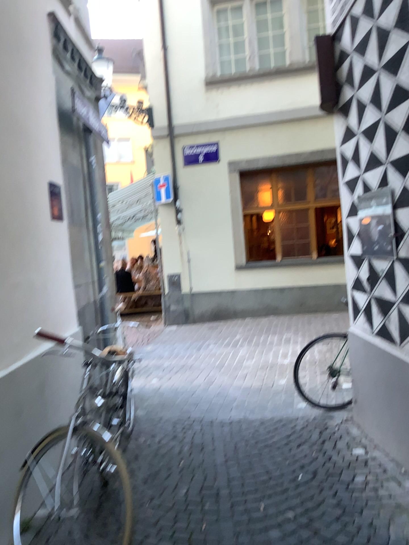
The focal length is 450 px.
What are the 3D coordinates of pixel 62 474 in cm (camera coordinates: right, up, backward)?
(-59, -87, -188)

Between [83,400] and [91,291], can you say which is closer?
[83,400]

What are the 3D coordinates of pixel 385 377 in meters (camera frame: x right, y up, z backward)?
(1.12, -0.68, -2.78)

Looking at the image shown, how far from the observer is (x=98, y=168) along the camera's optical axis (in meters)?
4.58

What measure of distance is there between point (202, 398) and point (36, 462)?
2.23 m

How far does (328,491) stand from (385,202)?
5.45ft

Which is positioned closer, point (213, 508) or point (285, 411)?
point (213, 508)

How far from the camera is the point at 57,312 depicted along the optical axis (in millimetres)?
3254

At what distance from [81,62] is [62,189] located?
151 centimetres

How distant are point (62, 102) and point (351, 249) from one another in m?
2.59

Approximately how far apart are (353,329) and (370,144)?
1.27 metres

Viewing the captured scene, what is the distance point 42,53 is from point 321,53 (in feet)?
6.59

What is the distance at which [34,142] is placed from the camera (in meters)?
2.98

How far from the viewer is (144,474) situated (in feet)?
9.43

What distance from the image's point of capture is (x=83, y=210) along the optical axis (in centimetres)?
415

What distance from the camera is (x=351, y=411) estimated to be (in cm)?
367

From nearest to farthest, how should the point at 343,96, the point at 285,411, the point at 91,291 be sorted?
the point at 343,96 → the point at 285,411 → the point at 91,291

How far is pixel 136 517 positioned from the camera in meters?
2.39

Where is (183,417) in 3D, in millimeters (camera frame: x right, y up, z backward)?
(-178, -1316, -3953)

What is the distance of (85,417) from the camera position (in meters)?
1.91

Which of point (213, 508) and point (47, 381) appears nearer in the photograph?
point (213, 508)

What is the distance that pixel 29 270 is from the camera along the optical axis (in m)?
2.77

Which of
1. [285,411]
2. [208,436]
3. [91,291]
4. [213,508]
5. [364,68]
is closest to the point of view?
[213,508]
